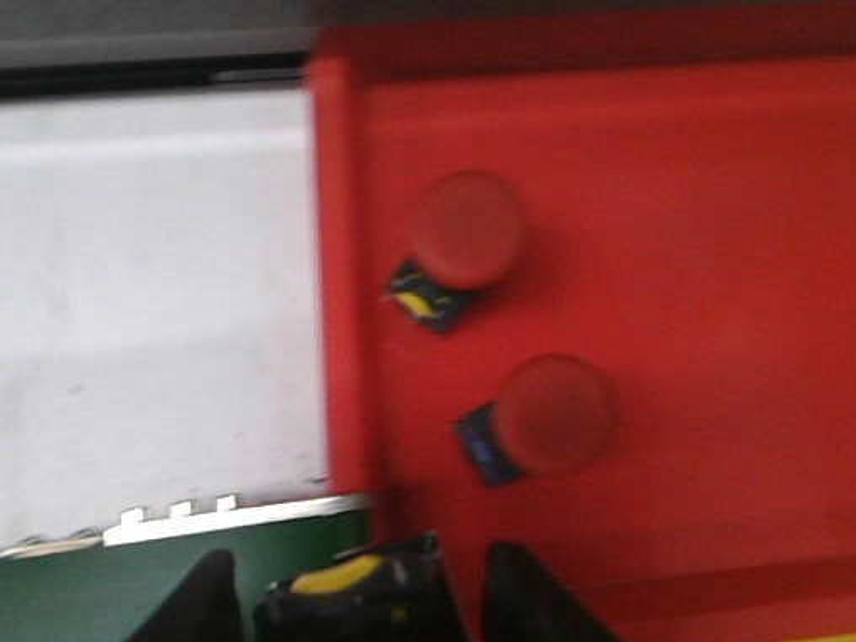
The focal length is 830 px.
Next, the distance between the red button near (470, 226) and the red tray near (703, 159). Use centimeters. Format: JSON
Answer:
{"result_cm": 14.7}
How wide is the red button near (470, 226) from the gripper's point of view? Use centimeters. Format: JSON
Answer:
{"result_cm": 3.7}
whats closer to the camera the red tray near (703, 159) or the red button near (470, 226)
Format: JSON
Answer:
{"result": "red button"}
